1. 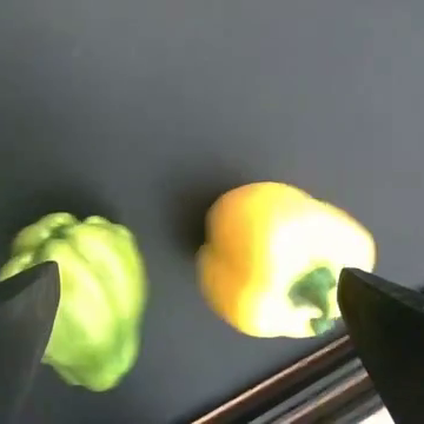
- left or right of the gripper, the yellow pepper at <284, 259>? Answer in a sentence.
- Relative to the end effector, the yellow pepper at <284, 259> falls on the right.
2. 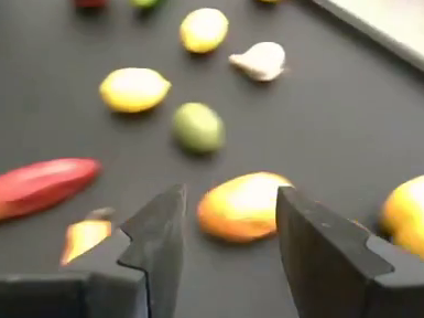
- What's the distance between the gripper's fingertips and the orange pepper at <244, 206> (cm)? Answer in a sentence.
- From the end effector fingertips to the orange pepper at <244, 206> it is 21.9 centimeters.
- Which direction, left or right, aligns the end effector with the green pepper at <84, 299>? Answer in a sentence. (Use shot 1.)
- With respect to the fingers, the green pepper at <84, 299> is located on the left.
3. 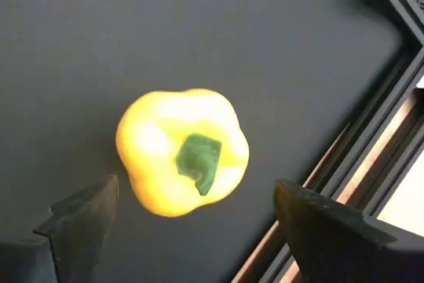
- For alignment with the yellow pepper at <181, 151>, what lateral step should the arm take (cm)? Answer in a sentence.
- To line the gripper up with the yellow pepper at <181, 151>, it needs to move 0.7 centimeters left.
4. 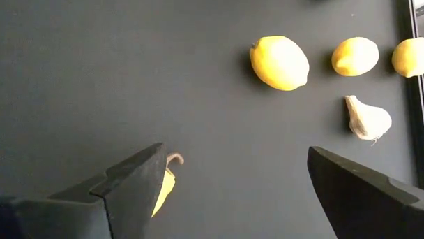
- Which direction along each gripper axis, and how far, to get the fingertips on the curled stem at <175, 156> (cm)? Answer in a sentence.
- The move that takes the tool tip to the curled stem at <175, 156>, in its own frame, is 5.0 centimeters left, 5.4 centimeters down and 8.7 centimeters forward.
